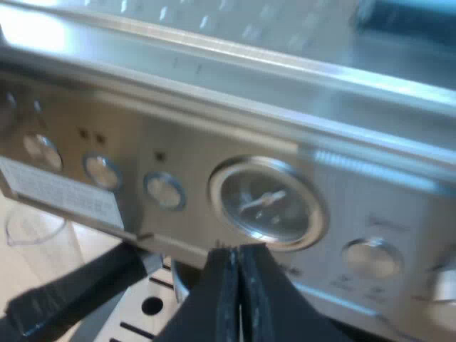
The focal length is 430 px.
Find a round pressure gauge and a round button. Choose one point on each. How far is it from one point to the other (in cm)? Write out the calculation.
Round pressure gauge: at (258, 195), depth ≈ 16.5 cm
Round button: at (374, 259), depth ≈ 16.1 cm
Difference across the image ≈ 4.8 cm
Depth difference = 16.5 − 16.1 = 0.4 cm
Straight-line distance = √(difference across the image² + depth difference²) = √(4.8² + 0.4²) = 4.8 cm
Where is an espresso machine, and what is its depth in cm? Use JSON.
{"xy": [186, 128], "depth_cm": 15.2}
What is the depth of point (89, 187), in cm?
20.0
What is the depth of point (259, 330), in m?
0.080
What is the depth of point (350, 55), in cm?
15.6
